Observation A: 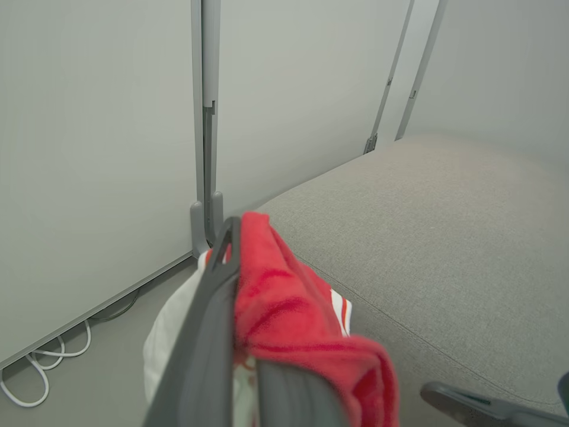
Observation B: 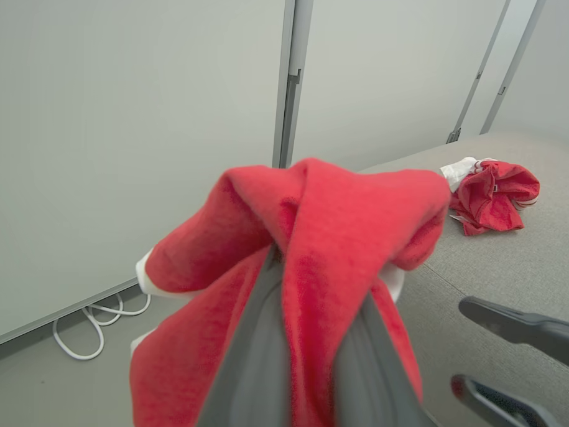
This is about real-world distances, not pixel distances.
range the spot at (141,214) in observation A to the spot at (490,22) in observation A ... 142.0 cm
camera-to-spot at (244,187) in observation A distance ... 92.8 cm
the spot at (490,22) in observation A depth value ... 112.7 cm
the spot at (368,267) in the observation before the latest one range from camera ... 47.5 cm
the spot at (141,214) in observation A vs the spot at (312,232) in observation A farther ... the spot at (141,214) in observation A
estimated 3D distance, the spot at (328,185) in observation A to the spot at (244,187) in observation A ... 32.9 cm
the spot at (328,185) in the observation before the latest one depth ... 69.3 cm
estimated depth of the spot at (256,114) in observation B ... 69.2 cm
